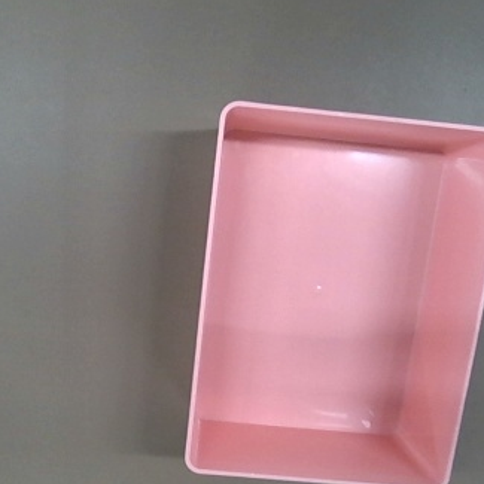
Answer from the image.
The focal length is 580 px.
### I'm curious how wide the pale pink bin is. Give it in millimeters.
about 253 mm

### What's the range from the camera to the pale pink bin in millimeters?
about 572 mm

